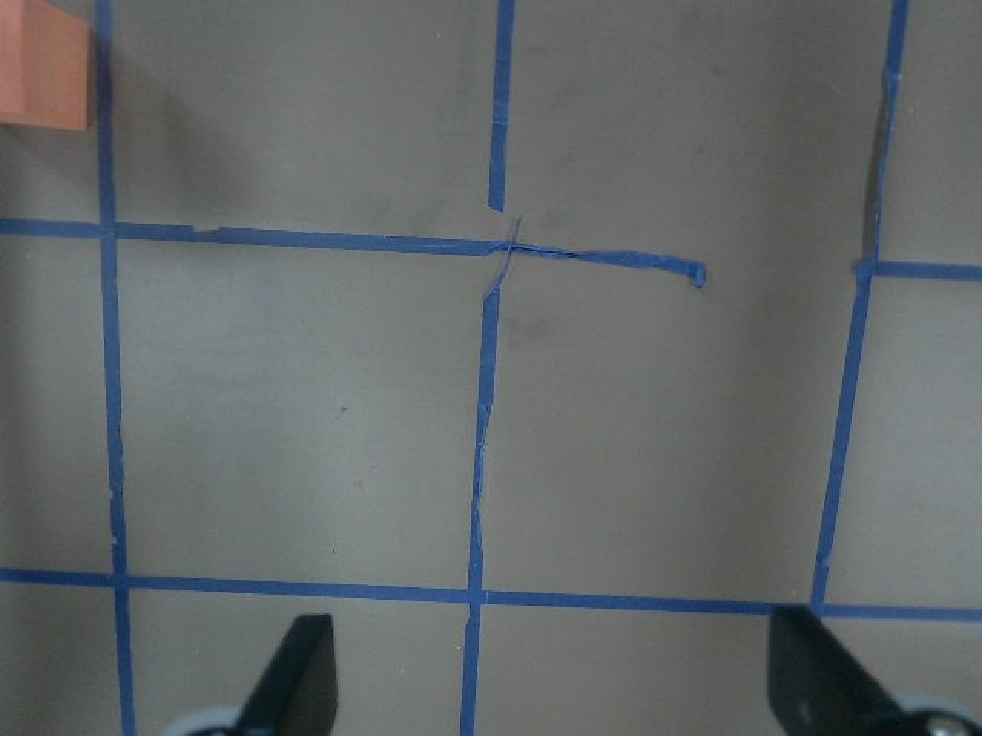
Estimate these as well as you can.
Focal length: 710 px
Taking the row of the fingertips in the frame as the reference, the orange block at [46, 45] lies above it.
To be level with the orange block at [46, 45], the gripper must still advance 25.2 centimetres.
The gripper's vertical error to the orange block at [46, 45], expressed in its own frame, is 21.3 centimetres up.
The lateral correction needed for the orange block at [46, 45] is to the left.
